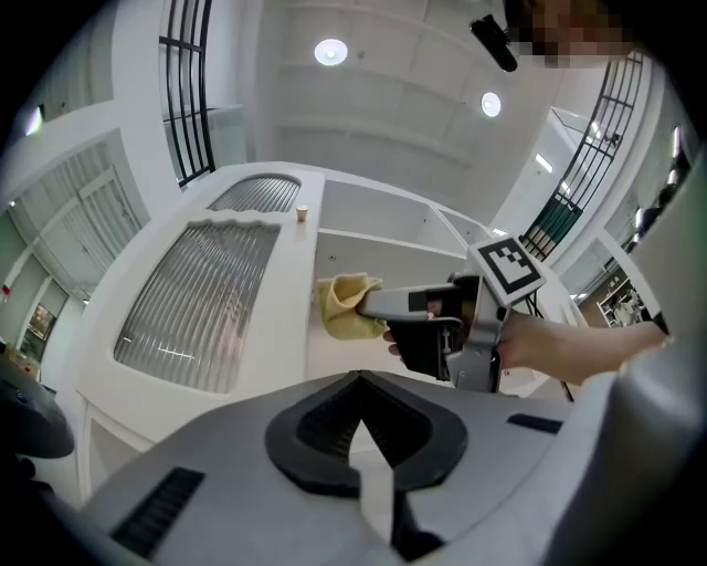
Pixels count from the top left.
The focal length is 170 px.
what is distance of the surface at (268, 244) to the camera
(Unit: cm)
22.2 cm from the camera.
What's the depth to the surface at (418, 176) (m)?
Roughly 3.262 m.
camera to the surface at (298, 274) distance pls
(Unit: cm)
Maybe 19.5 cm.
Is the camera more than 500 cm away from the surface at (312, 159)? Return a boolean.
false
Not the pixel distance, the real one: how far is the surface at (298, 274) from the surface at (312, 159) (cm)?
393.4 cm or so.
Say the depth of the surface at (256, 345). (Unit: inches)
I'd say 5.2 in.
